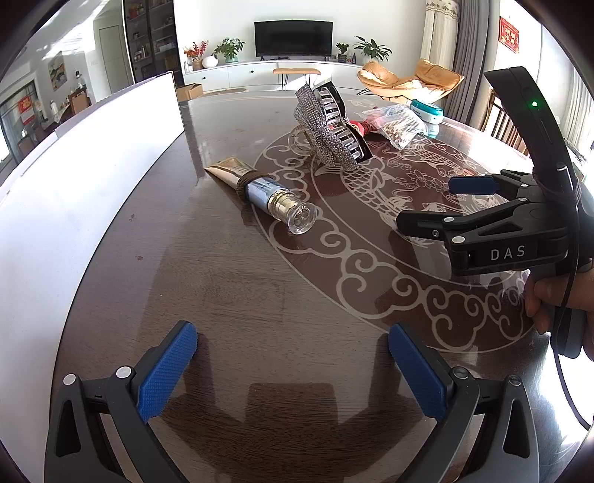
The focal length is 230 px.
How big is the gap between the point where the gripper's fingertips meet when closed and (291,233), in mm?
55

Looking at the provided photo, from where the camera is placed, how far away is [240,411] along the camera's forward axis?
0.087 meters

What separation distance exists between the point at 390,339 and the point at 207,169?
0.209 m

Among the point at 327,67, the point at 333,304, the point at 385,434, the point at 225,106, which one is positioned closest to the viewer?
the point at 385,434

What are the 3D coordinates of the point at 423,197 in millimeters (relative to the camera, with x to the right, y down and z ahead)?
(119, -54, 180)

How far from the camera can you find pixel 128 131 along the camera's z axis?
162 mm

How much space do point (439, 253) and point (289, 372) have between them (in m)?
0.129

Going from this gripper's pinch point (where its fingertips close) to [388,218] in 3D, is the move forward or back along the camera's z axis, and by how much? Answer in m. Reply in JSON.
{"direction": "forward", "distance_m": 0.032}

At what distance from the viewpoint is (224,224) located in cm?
15.8

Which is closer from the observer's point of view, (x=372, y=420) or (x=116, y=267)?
(x=372, y=420)

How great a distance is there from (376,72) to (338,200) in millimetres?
2306

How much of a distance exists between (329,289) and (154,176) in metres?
0.217

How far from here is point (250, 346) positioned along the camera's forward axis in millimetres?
108

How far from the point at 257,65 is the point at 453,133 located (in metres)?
2.866

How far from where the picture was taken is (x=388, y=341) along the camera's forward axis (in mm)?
108

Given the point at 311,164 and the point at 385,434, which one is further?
the point at 311,164

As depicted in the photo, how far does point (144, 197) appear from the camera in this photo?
185 millimetres

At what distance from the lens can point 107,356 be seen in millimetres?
96

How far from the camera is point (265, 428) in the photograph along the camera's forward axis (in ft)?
0.272

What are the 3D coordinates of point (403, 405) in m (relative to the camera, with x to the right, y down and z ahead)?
(0.055, 0.073, 0.087)

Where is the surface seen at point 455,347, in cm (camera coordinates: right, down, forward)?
(9.5, 5.3, 10.2)

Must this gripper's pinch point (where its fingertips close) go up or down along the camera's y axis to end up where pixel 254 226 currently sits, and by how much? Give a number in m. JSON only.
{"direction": "up", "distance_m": 0.056}

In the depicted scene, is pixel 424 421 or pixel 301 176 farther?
pixel 301 176

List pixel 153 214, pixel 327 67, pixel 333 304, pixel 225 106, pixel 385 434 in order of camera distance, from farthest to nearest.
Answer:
pixel 327 67 → pixel 225 106 → pixel 153 214 → pixel 333 304 → pixel 385 434

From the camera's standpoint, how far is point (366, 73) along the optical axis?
1.493m

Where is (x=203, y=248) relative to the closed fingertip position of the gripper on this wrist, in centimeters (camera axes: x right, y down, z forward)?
(-6.0, -4.1, 1.6)

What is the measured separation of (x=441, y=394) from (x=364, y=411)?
47 mm
